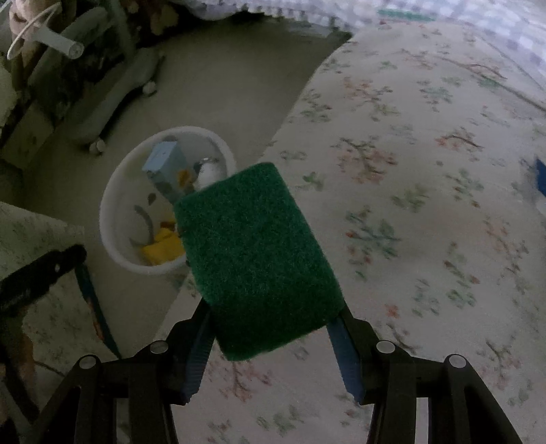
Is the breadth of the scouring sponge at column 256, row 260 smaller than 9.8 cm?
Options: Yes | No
Yes
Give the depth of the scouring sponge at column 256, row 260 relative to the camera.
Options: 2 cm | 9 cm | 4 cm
9 cm
